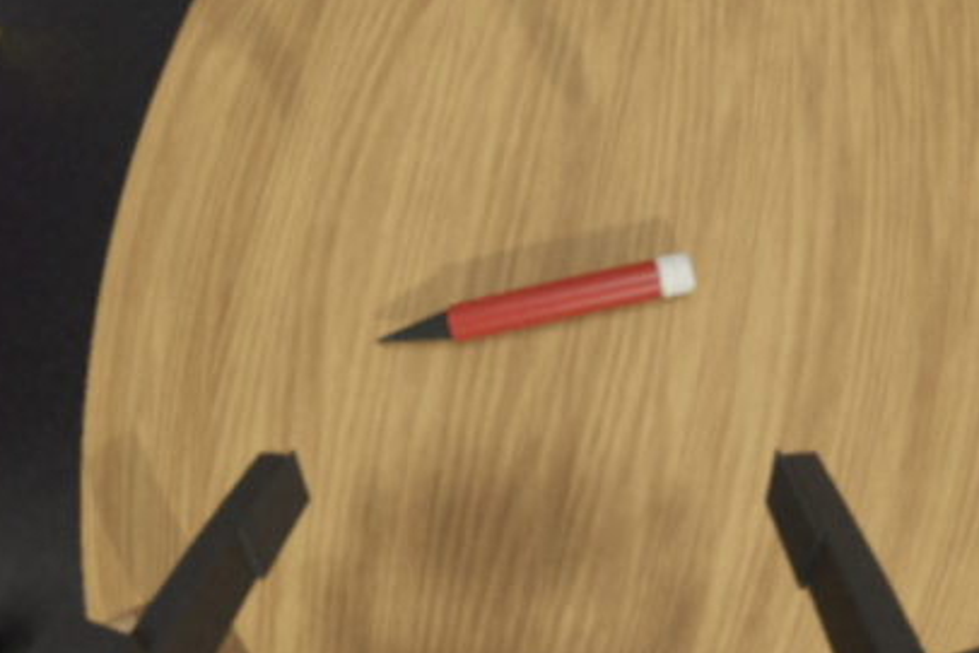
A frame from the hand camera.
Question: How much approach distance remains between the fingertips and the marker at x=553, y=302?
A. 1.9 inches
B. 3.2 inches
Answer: B

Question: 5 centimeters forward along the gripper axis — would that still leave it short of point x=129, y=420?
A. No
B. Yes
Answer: B

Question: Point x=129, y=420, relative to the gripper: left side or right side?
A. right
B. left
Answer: B

